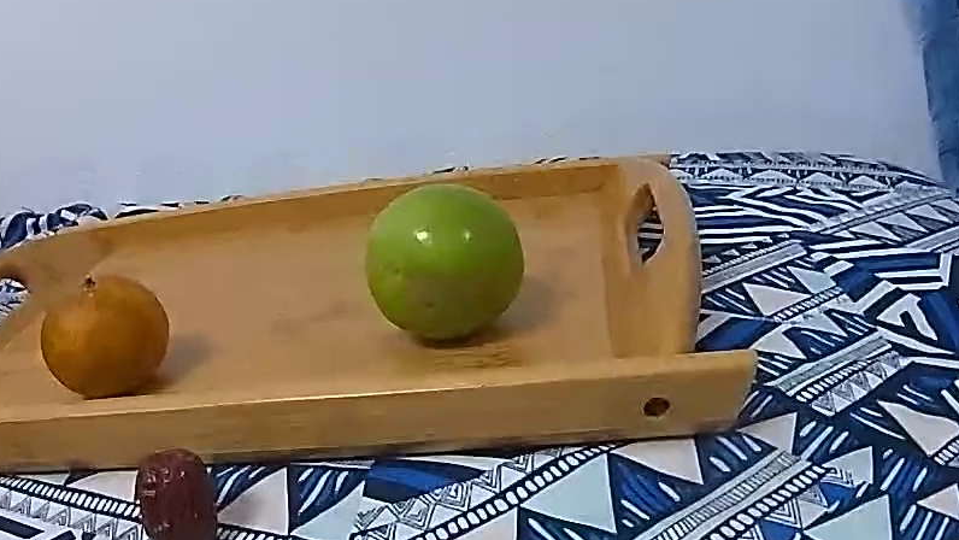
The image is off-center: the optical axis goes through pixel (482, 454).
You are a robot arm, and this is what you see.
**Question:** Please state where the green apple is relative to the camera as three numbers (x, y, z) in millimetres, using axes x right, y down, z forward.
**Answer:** [-4, -44, 317]

